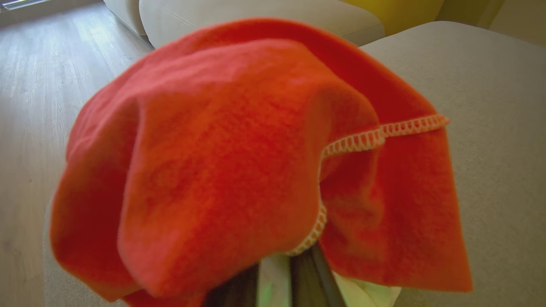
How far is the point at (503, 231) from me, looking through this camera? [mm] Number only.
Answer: 172
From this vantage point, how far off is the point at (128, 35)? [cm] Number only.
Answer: 145.0
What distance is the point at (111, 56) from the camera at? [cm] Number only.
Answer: 125.5
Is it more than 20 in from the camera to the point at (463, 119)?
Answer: no
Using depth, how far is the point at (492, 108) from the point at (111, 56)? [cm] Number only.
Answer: 170.8
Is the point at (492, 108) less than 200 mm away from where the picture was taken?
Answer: no
